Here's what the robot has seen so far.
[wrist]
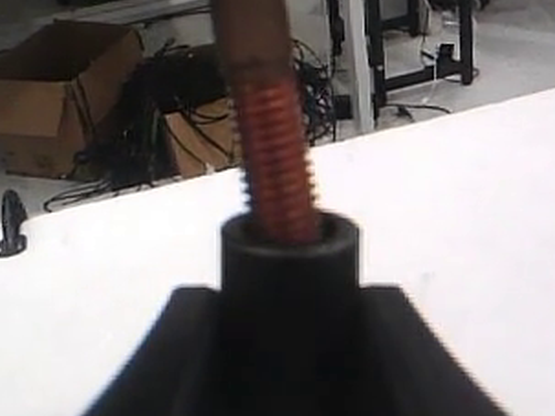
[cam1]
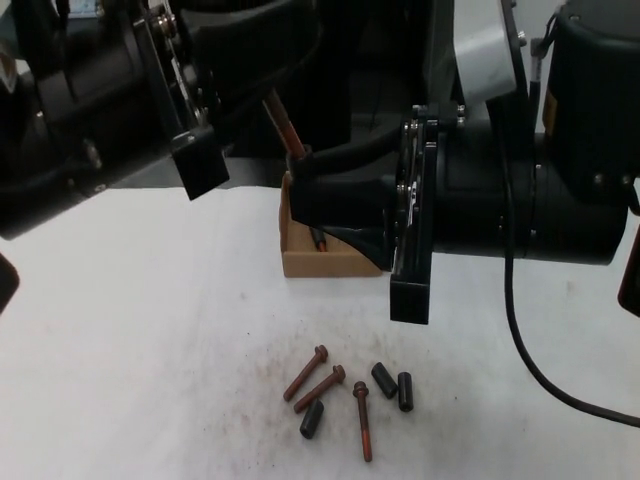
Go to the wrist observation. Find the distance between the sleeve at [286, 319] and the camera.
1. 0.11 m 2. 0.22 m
1

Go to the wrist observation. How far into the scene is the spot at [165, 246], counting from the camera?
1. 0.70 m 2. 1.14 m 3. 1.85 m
1

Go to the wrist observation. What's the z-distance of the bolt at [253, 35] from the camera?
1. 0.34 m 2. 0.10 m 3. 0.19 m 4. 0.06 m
2

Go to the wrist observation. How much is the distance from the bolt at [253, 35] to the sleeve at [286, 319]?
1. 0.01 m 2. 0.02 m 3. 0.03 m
3

